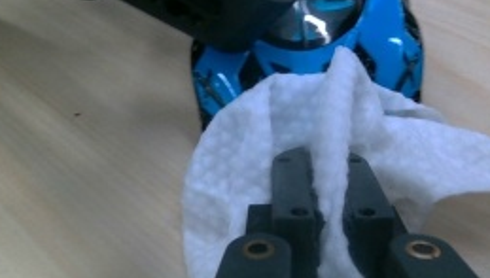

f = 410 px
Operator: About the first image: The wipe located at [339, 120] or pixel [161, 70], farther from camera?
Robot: Pixel [161, 70]
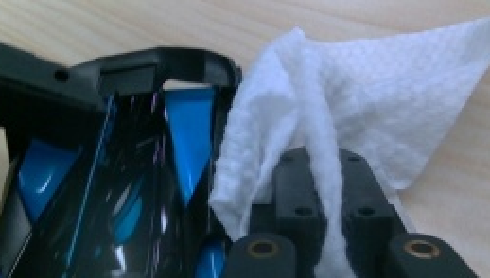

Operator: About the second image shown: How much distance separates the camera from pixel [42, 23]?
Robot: About 19.3 cm
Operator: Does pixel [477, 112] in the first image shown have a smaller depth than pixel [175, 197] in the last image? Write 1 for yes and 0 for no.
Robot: 0
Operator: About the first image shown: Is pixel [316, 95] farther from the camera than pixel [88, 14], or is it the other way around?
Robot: Pixel [88, 14]
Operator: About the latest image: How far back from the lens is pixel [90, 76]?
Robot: About 11.0 cm
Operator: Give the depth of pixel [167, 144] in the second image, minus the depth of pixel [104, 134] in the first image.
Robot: -3.8 cm
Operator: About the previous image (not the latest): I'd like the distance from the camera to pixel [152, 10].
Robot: About 10.2 cm
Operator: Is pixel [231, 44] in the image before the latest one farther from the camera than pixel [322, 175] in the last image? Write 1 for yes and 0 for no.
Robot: 1
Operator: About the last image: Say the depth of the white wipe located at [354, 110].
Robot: About 9.2 cm
